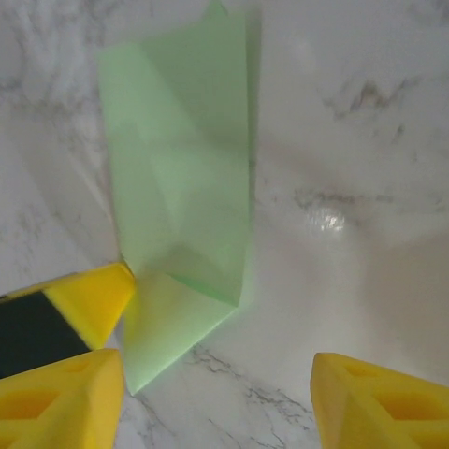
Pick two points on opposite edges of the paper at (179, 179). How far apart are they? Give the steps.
Real span: about 14.8 cm
Edges: (179, 28), (179, 357)
Apparent span = 357 - 28 = 329 px
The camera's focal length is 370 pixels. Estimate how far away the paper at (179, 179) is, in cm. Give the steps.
Depth = focal length * real span / apparent span = 370 * 14.8 / 329 = 16.6 cm
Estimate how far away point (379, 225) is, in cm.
9.7
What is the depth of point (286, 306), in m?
0.13
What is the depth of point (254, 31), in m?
0.12
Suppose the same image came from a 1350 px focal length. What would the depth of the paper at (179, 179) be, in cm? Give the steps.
Depth = focal length * real span / apparent span = 1350 * 14.8 / 329 = 60.7 cm
